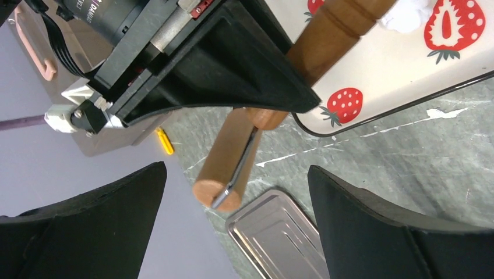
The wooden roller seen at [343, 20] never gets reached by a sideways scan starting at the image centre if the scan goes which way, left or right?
left
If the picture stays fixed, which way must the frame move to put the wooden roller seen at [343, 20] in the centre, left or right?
right
